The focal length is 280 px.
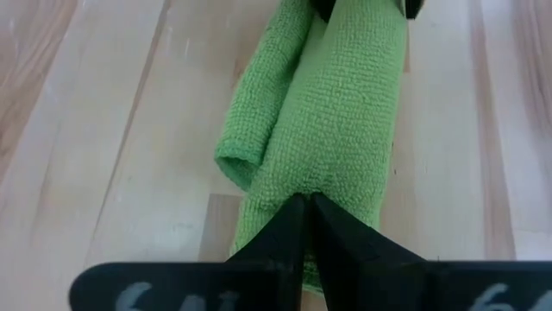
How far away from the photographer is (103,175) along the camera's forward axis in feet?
0.358

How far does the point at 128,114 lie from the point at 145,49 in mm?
31

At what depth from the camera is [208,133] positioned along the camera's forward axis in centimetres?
11.4

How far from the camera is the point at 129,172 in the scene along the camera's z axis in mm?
110

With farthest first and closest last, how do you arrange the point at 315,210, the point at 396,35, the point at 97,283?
the point at 396,35, the point at 315,210, the point at 97,283

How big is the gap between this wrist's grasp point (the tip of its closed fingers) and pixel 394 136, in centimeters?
4.8

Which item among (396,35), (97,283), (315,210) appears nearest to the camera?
(97,283)

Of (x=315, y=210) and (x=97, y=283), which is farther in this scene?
(x=315, y=210)

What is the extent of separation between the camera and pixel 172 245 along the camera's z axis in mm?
103

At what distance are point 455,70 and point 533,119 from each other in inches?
1.46

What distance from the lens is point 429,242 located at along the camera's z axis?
104mm

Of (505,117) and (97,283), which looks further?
(505,117)

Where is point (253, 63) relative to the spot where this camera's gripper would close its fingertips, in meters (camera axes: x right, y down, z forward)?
(-0.021, -0.058, 0.006)

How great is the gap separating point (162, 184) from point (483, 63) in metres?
0.146

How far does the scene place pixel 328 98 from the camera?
105 millimetres

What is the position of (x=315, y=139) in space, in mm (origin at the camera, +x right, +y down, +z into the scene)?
(13, -7, 102)

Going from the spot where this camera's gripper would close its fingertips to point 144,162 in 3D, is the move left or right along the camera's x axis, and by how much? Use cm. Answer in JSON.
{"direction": "left", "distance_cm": 6.3}

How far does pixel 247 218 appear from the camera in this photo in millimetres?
99

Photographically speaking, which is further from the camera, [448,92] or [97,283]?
[448,92]

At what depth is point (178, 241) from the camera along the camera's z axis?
10.3cm

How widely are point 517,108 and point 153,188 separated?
0.504 feet

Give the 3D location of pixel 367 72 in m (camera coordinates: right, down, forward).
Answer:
(0.034, -0.033, 0.107)

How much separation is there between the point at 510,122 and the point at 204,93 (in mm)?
129

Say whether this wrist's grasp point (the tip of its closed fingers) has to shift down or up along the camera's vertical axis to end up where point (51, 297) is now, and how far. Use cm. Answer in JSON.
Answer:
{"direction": "down", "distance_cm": 3.0}

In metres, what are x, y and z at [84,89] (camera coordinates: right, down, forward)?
(-0.082, -0.029, 0.117)

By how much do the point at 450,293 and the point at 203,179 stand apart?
0.298 feet

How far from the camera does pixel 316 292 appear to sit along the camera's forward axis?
97 millimetres
